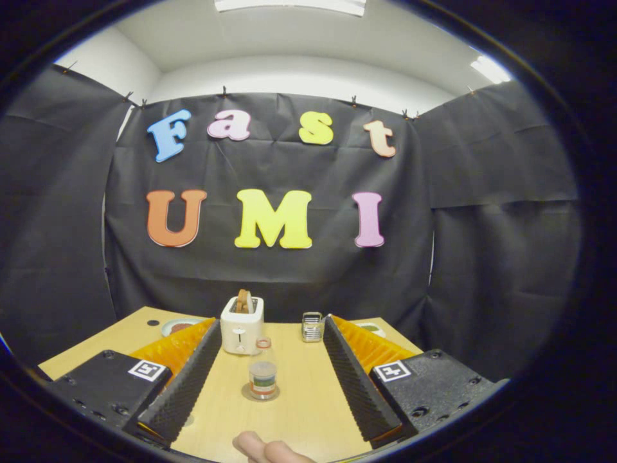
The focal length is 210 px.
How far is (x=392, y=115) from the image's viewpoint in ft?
3.658

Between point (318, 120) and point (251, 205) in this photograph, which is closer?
point (251, 205)

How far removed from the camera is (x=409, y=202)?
3.500ft

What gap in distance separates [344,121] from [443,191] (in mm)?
707

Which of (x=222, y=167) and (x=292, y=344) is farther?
(x=222, y=167)

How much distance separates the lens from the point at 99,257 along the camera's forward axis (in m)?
0.669

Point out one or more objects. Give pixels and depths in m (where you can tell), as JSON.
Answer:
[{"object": "small ribbed glass cup", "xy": [312, 326]}, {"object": "white toaster", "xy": [241, 325], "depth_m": 0.513}, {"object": "wooden table", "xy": [299, 411]}, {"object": "plate", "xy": [168, 329]}, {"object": "round grey coaster", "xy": [247, 393], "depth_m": 0.347}]

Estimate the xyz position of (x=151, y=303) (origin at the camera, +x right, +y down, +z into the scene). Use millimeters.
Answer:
(-784, 425, 791)

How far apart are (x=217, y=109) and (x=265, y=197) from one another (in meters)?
0.682

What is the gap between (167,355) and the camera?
0.236ft

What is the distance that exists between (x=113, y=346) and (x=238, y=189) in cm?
91.3

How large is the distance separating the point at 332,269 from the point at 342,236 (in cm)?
17.7

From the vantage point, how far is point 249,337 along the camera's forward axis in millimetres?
524

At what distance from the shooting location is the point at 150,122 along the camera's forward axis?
0.825m

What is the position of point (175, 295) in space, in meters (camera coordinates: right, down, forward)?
(-0.610, 0.345, 0.800)

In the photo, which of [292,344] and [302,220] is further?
[302,220]

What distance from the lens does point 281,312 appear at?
88.6cm

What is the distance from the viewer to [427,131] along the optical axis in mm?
1042
